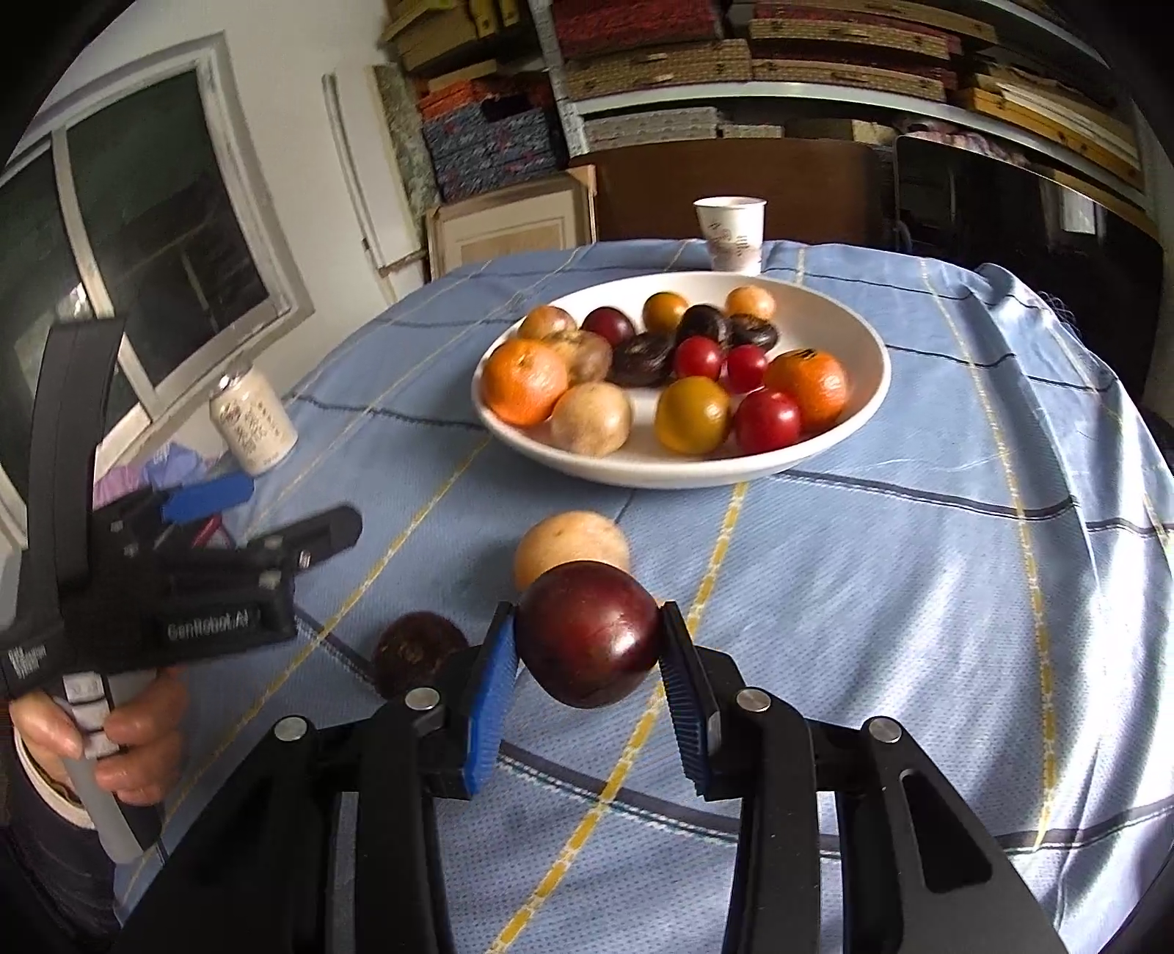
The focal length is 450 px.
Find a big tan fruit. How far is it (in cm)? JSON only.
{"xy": [569, 543], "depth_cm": 16.8}
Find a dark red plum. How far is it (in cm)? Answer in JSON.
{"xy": [591, 630], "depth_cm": 10.6}
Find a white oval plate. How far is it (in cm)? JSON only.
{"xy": [872, 382], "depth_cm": 20.0}
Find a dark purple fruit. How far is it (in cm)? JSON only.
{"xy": [414, 649], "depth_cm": 16.0}
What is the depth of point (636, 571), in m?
0.189
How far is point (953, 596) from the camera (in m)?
0.142
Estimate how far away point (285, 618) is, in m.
0.105
